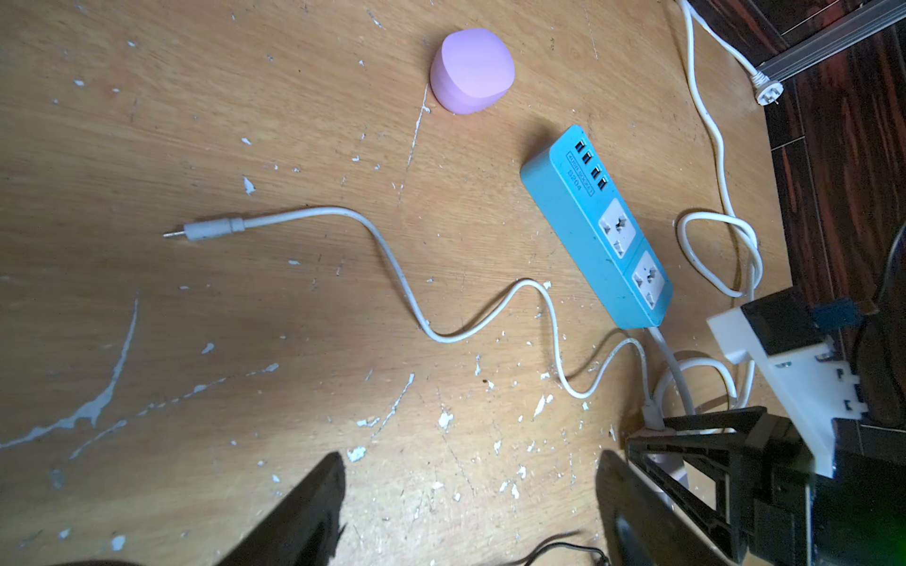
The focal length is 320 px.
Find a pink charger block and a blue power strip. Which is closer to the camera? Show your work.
Pink charger block: at (473, 69), depth ≈ 19.8 cm
Blue power strip: at (567, 181), depth ≈ 22.1 cm
Compare the depths: 19.8 < 22.1
Closer to the camera: pink charger block
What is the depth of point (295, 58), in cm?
16.8
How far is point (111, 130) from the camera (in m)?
0.13
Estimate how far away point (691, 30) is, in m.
0.39
